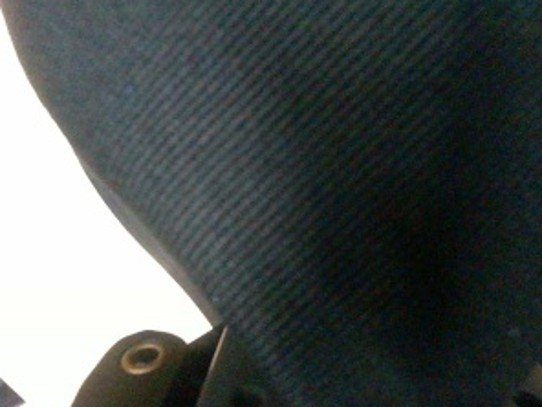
So how far away from us is the spot at column 32, row 94 in this picture, in centimetres?
approx. 23 cm
From the spot at column 32, row 94, how far is the spot at column 13, row 195, in centimetres?
approx. 6 cm
How far does the camera sit from the spot at column 13, row 195, in centimetres?
approx. 24 cm
Depth to the spot at column 13, row 184, please. Use centimetres.
approx. 24 cm
